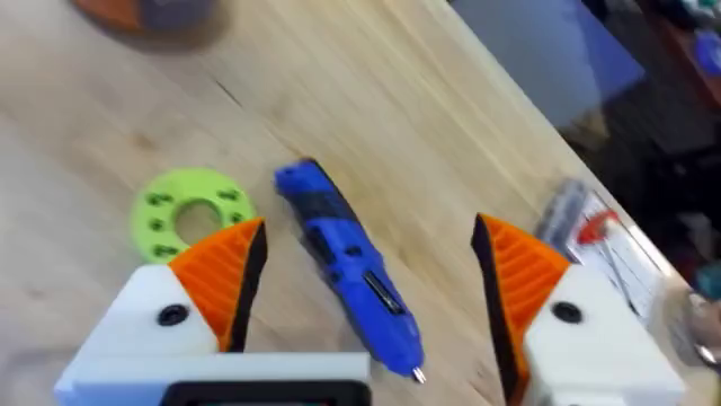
Question: narrower than 25mm, the blue screwdriver located at (x=349, y=257)? (Y/N)
Answer: N

Question: Guess the length of the blue screwdriver located at (x=349, y=257). No need to be exact.
Answer: 204mm

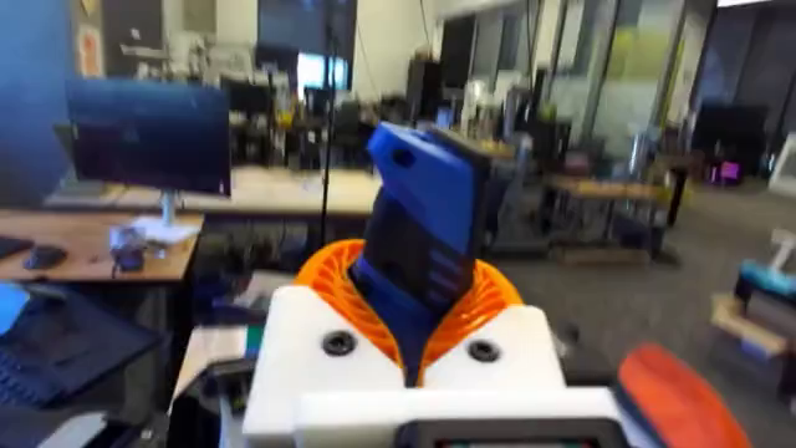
Question: narrower than 200mm, the monitor located at (x=151, y=126)? (Y/N)
Answer: N

